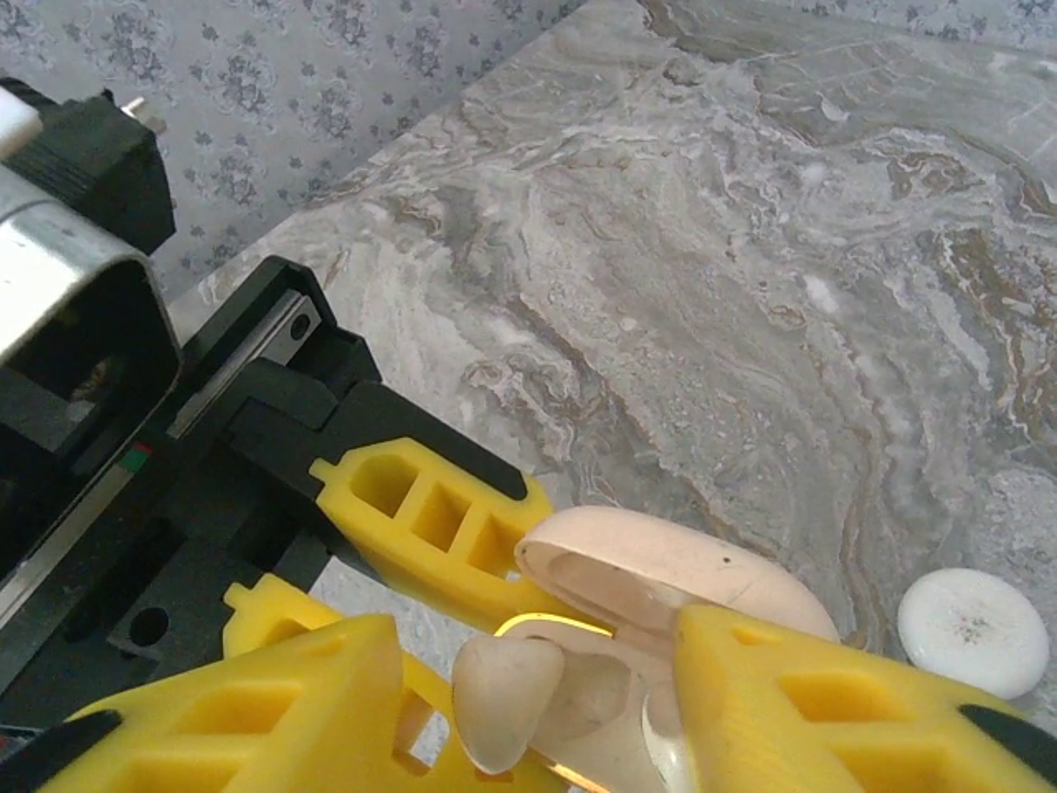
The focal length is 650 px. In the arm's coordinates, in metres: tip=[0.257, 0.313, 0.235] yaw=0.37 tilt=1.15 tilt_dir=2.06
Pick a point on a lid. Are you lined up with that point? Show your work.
Lid: at (630, 569)
Where the gripper would land if lowered vertically: (547, 652)
Gap right in the image ≈ 0.014 m
Gap up in the image ≈ 0.009 m
Image right, in the arm's axes = (cos(yaw), sin(yaw)) = (cos(0.37), sin(0.37)) = (0.932, 0.362)
Image up, in the arm's axes = (-sin(yaw), cos(yaw)) = (-0.362, 0.932)
Move = gap right · image right + gap up · image up = 0.014 · (0.932, 0.362) + 0.009 · (-0.362, 0.932) = (0.010, 0.013) m
New position = tip + move = (0.257, 0.313) + (0.010, 0.013) = (0.267, 0.326) m
Length of the move = √(0.010² + 0.013²) = 0.016 m
Lined up (within 0.02 m)? 0.016 < 0.02, so yes
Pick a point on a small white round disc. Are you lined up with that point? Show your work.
Small white round disc: at (970, 628)
Where the gripper would land if lowered vertically: (547, 652)
Gap right in the image ≈ 0.119 m
Gap up in the image ≈ 0.053 m
Image right, in the arm's axes = (cos(yaw), sin(yaw)) = (cos(0.37), sin(0.37)) = (0.932, 0.362)
Image up, in the arm's axes = (-sin(yaw), cos(yaw)) = (-0.362, 0.932)
Move = gap right · image right + gap up · image up = 0.119 · (0.932, 0.362) + 0.053 · (-0.362, 0.932) = (0.092, 0.092) m
New position = tip + move = (0.257, 0.313) + (0.092, 0.092) = (0.349, 0.405) m
Length of the move = √(0.092² + 0.092²) = 0.130 m
Lined up (within 0.02 m)? 0.130 ≥ 0.02, so no
